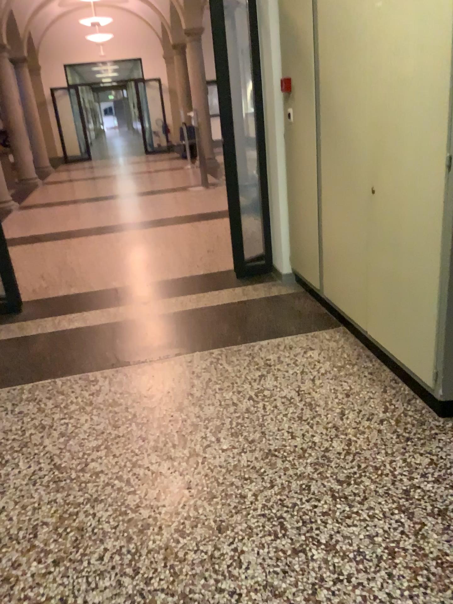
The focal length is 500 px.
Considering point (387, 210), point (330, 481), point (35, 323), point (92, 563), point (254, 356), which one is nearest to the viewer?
point (92, 563)

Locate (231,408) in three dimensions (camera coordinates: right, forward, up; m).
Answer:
(0.03, 2.52, -0.56)

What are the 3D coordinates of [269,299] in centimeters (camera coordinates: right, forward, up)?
(32, 375, -3)

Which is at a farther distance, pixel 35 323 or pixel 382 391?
pixel 35 323

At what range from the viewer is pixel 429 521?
5.78 feet

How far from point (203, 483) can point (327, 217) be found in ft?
5.99

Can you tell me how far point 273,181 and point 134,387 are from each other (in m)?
2.02

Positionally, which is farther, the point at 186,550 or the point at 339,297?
the point at 339,297

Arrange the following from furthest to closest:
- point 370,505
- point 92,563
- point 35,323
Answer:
point 35,323
point 370,505
point 92,563

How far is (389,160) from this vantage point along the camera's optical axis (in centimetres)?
229

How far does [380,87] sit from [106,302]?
2604 millimetres

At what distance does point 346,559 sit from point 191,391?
1.24 m

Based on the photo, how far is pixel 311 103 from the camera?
10.1ft

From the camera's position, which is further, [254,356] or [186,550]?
[254,356]

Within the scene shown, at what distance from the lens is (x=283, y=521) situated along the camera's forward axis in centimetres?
182

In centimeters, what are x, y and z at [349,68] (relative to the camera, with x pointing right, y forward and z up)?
(62, 252, 113)

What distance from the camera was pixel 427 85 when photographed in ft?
6.29

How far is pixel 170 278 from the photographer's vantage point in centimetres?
438

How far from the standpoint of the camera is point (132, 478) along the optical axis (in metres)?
2.11

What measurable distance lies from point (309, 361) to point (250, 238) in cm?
182

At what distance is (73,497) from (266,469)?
31.2 inches

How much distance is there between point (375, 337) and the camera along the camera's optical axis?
2.77 m

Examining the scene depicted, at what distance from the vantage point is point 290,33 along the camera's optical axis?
10.7 feet
